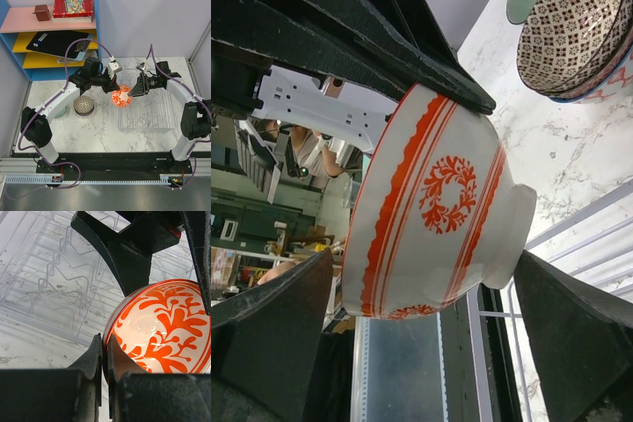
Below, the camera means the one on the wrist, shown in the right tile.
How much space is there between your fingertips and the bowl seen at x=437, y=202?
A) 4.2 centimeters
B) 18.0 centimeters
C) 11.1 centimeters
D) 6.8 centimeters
A) 4.2 centimeters
